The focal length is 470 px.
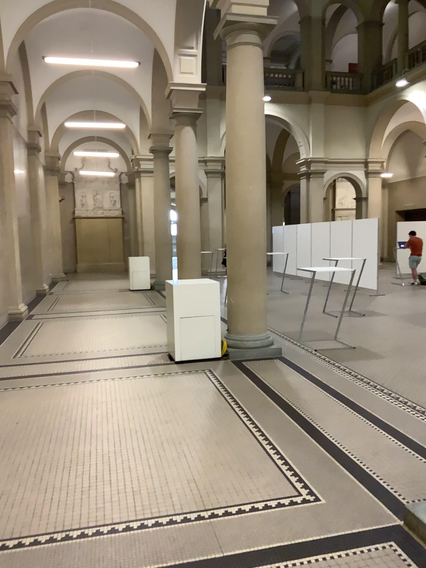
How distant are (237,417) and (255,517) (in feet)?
4.72

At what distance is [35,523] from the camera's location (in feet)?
8.64

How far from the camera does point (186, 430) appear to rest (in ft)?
12.6

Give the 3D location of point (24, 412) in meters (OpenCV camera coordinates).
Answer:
(-1.68, 1.20, 4.23)

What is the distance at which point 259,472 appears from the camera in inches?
123

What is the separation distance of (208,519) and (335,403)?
6.65ft

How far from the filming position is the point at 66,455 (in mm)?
3424

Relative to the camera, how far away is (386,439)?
11.7 feet

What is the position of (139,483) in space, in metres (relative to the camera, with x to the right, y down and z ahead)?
(-0.46, 1.31, 3.01)

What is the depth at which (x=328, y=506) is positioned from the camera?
2.73 meters

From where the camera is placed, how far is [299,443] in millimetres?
3535

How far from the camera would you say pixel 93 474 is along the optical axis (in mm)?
3133

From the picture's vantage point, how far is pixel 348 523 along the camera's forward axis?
255 centimetres

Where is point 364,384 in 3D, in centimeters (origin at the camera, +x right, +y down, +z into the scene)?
(154, 108, 482)
